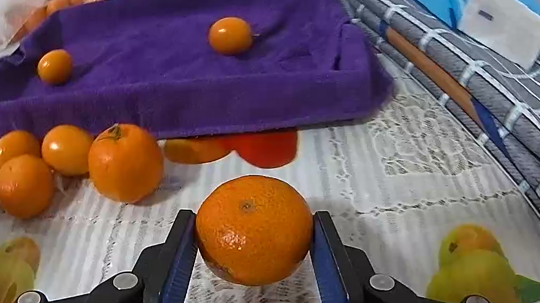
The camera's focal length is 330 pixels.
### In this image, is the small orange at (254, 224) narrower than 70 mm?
yes

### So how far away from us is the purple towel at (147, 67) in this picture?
roughly 26.6 cm

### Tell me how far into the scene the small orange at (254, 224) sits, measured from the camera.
roughly 10.0 cm

